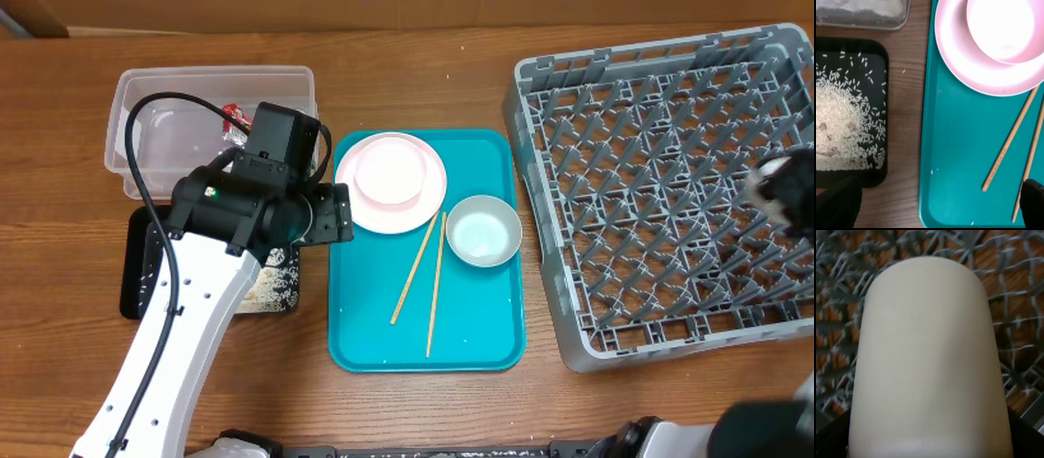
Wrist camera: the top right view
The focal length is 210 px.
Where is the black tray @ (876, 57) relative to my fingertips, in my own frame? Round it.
left by 9 cm, then up by 2 cm, then forward by 22 cm
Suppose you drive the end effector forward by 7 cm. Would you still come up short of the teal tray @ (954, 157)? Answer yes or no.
yes
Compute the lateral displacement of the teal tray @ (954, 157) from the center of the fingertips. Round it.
right by 2 cm
